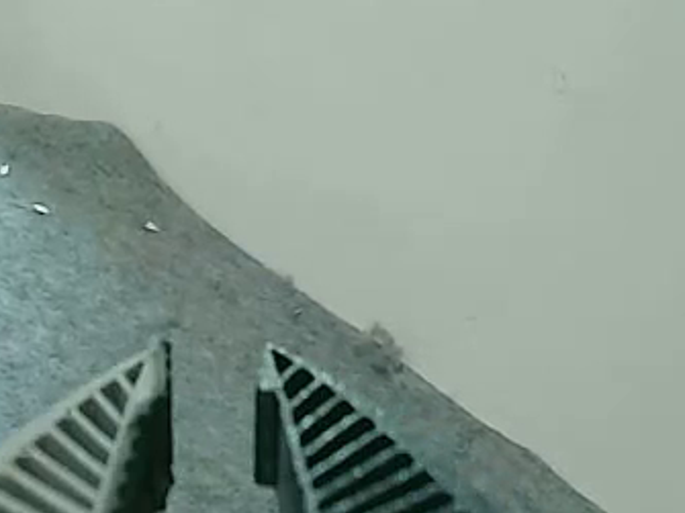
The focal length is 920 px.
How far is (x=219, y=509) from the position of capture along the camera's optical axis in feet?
1.22

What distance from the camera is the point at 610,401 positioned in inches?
19.60

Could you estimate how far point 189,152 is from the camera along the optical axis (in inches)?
23.45

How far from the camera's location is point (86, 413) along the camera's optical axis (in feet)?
0.37

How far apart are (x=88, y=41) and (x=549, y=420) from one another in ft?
1.26

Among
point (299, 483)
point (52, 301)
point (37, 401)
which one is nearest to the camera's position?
point (299, 483)

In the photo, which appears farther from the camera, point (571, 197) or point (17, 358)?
point (571, 197)

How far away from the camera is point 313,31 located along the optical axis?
1.761ft

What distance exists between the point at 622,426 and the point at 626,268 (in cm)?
8.4

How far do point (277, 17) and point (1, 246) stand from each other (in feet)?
0.69

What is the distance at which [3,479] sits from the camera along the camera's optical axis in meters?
0.10

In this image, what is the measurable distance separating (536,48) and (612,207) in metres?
0.09

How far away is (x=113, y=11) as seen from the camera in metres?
0.60

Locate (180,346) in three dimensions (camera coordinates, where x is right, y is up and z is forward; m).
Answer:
(-0.081, -0.045, 0.460)

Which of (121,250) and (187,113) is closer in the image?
(121,250)

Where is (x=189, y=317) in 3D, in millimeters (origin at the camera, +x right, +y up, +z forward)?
(-82, -33, 488)

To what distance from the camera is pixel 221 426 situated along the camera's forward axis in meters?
0.42

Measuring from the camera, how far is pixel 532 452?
52.1 centimetres

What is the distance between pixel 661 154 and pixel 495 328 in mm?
127

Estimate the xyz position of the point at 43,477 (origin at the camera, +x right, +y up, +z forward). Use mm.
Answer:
(-32, -24, 98)

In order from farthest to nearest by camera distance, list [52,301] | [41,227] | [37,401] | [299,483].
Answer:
[41,227] > [52,301] > [37,401] > [299,483]

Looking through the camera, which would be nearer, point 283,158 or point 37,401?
point 37,401
